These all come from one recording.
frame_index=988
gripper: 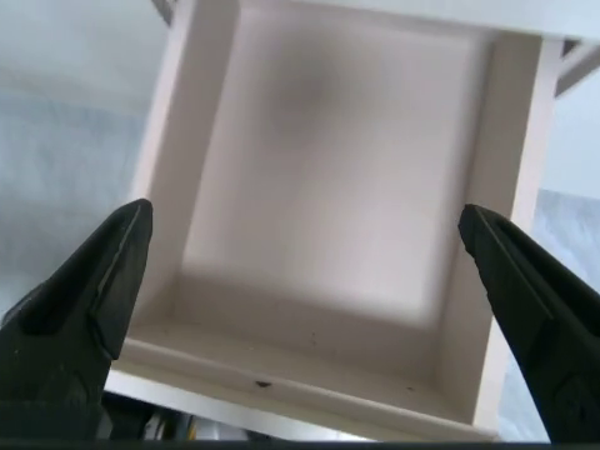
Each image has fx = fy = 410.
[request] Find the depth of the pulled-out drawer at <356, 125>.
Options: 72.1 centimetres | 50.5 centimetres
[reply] 50.5 centimetres
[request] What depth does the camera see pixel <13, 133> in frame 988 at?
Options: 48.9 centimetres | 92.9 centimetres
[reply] 92.9 centimetres
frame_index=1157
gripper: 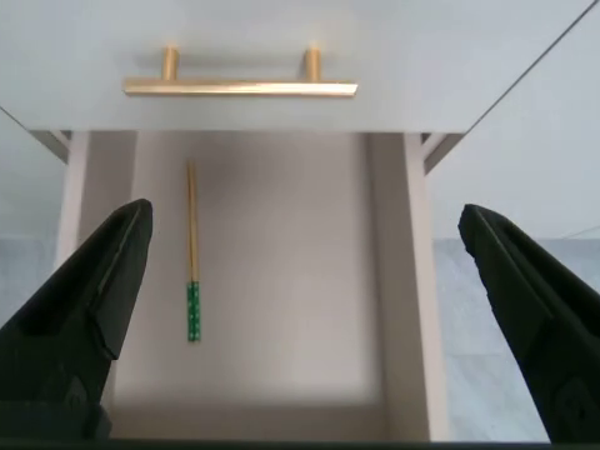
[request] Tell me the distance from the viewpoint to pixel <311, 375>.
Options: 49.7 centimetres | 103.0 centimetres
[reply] 49.7 centimetres
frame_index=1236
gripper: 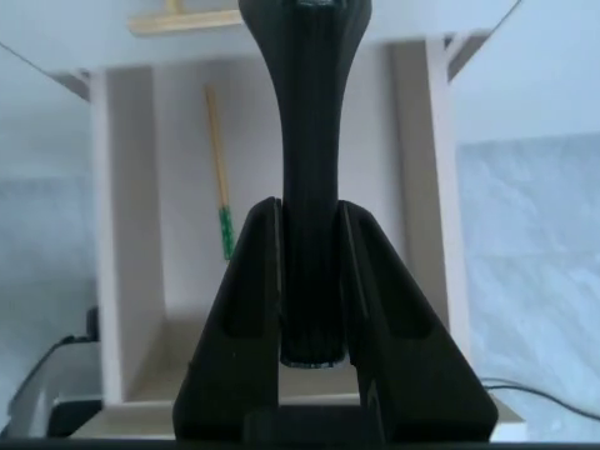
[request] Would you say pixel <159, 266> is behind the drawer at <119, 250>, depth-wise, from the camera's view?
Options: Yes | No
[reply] Yes
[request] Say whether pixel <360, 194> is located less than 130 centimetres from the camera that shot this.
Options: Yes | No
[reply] Yes
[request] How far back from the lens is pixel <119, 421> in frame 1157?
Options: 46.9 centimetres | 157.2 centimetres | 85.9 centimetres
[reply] 46.9 centimetres
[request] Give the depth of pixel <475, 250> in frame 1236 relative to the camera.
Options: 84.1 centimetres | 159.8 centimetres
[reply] 84.1 centimetres
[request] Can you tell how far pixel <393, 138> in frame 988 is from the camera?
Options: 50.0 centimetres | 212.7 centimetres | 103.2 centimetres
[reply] 50.0 centimetres
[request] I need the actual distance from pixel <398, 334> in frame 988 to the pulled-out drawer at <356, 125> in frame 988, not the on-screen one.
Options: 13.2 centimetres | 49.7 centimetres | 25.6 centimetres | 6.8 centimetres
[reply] 25.6 centimetres
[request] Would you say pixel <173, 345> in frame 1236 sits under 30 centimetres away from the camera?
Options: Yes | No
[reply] No
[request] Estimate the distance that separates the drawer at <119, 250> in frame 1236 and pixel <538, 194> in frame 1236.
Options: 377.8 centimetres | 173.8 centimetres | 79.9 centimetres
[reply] 79.9 centimetres
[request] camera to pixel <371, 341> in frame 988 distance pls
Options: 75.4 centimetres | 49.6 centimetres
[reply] 49.6 centimetres
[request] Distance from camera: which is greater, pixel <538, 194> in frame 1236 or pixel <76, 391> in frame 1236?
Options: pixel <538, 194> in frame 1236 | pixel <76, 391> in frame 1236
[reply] pixel <538, 194> in frame 1236
